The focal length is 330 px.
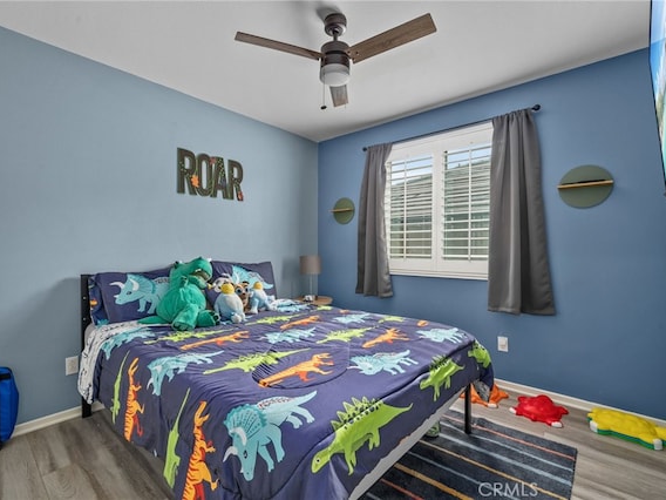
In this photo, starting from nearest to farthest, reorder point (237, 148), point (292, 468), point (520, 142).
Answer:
point (292, 468)
point (520, 142)
point (237, 148)

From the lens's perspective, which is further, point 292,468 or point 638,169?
point 638,169

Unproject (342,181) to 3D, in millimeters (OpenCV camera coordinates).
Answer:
(112, -852, 4159)

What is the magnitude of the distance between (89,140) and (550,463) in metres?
3.67

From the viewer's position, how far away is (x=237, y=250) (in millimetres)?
3463

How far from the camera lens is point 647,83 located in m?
2.44

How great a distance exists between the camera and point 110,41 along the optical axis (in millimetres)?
2212

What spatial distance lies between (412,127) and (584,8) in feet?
5.48

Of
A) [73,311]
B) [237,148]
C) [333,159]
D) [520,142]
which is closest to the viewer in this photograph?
[73,311]

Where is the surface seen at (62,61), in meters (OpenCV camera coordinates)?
(-1.91, -1.33, 2.27)

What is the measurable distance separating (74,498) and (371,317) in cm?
196

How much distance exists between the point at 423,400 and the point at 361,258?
7.89 feet

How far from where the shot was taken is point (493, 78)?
9.30 ft

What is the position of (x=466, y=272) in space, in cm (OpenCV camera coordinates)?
(125, 22, 323)

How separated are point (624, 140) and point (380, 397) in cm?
263

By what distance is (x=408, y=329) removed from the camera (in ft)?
7.35

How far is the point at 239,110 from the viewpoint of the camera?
11.1 feet

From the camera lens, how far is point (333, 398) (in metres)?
1.23

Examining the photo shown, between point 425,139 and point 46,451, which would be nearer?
point 46,451

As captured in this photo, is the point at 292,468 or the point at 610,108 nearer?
the point at 292,468

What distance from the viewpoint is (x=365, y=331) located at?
85.5 inches

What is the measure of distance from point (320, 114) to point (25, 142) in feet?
8.12

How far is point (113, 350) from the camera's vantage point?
6.28 feet
